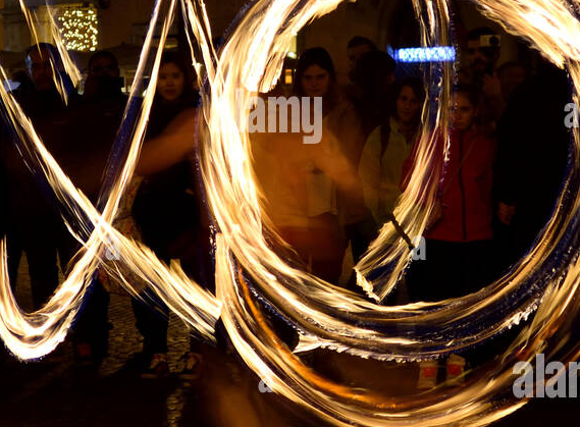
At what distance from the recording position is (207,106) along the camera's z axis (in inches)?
291

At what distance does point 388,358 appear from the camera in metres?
7.36

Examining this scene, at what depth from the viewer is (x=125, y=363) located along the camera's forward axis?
432 inches

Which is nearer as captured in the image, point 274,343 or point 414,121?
point 274,343

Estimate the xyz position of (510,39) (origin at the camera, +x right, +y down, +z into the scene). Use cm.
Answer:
(383, -303, 2901)

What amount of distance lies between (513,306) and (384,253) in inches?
33.0

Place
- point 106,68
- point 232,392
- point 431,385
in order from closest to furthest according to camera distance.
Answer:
point 232,392 < point 431,385 < point 106,68

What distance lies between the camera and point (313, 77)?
869 cm

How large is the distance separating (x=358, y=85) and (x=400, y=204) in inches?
73.2

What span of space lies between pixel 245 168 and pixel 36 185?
394 centimetres

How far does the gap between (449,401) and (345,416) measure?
90 cm

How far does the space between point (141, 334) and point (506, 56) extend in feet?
59.8

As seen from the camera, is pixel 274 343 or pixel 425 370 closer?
pixel 274 343

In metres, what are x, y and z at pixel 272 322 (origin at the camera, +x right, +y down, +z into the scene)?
(-0.08, 0.51, 7.86)

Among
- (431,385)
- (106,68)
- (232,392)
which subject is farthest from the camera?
(106,68)

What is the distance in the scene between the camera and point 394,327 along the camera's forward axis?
27.6 feet

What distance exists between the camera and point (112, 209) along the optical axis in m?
10.2

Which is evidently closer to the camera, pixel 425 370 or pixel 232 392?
pixel 232 392

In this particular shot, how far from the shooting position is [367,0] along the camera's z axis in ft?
102

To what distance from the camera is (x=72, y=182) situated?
34.7 ft

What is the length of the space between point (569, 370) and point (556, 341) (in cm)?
18

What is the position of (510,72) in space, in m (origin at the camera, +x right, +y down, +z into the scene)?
(1.71, -1.09, 12.96)

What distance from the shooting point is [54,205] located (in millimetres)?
10913
